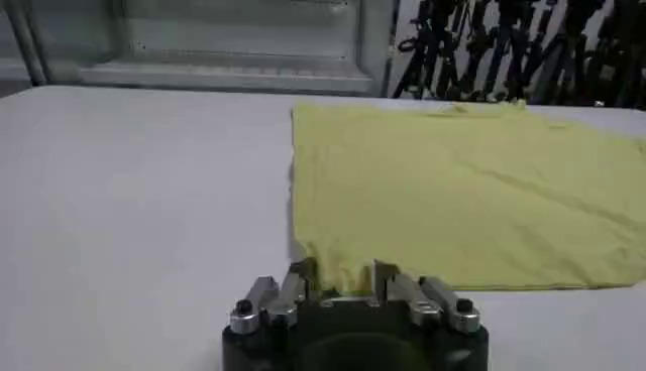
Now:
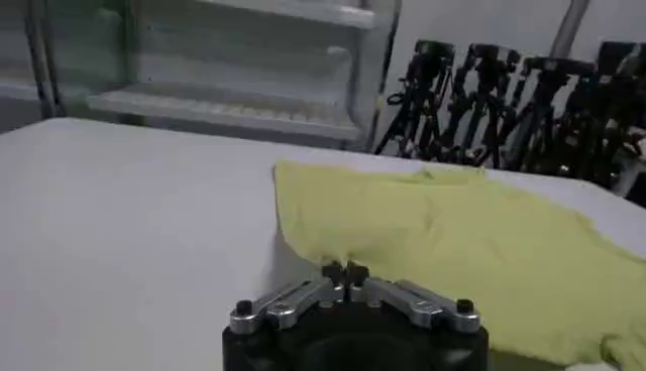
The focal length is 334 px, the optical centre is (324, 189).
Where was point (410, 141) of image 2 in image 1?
[426, 89]
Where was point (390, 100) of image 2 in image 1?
[401, 46]
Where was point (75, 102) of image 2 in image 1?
[67, 78]
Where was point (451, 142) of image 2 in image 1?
[471, 87]
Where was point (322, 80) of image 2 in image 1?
[326, 31]
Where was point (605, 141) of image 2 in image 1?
[644, 71]
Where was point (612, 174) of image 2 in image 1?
out of view
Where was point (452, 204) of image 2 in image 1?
[490, 141]
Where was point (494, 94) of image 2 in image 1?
[517, 28]
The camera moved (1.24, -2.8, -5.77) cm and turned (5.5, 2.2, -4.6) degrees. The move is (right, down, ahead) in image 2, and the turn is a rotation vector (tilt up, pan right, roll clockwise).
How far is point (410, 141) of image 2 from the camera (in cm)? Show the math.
Match in image 1: (426, 89)
Lens distortion: small
Corrected for the turn = (426, 89) rotated by (-5.5, -2.2, 4.6) degrees = (416, 132)
Parallax in y = 132 − 141 = -9 px, too small to triangulate
Depth ≈ 132.3 cm
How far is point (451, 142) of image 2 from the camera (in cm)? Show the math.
Match in image 1: (471, 87)
Lens distortion: small
Corrected for the turn = (471, 87) rotated by (-5.5, -2.2, 4.6) degrees = (459, 133)
Parallax in y = 133 − 142 = -9 px, too small to triangulate
Depth ≈ 137.8 cm
